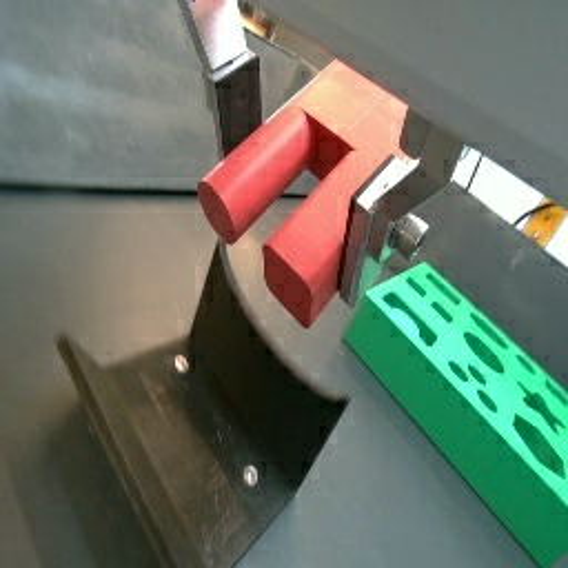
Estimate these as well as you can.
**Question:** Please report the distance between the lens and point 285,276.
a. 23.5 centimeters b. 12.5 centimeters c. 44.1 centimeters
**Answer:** b

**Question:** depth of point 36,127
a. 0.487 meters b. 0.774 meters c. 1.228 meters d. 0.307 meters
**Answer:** d

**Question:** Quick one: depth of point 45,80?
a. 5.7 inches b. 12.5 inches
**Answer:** b

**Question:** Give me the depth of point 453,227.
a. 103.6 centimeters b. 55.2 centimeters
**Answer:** b

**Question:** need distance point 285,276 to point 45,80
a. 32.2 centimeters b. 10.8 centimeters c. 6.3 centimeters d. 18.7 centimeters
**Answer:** a

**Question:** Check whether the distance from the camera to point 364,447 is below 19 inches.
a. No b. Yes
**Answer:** b

